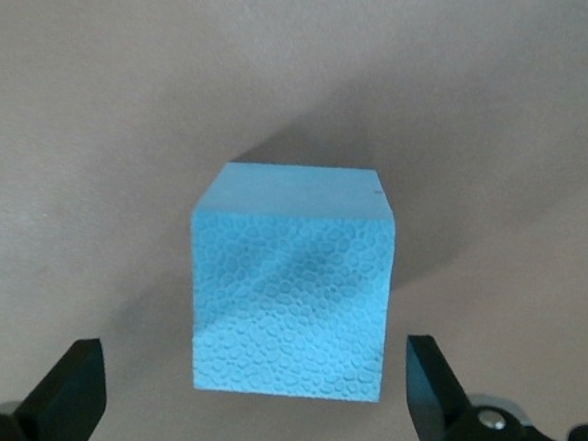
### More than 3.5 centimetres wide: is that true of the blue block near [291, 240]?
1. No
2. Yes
2

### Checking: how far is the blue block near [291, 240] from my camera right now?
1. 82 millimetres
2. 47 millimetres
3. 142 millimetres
3

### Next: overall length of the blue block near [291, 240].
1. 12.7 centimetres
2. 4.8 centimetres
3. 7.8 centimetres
3

